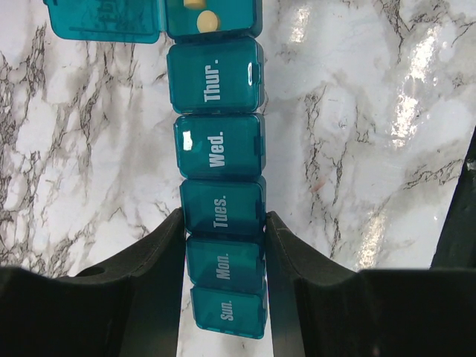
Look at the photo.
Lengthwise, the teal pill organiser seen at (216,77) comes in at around 4.0 cm.
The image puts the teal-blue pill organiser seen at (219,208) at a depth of 13.1 cm.
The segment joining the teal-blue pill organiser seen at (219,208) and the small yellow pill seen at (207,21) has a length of 7.6 cm.
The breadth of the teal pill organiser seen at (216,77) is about 2.7 cm.
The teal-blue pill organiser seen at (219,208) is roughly 2.5 cm across.
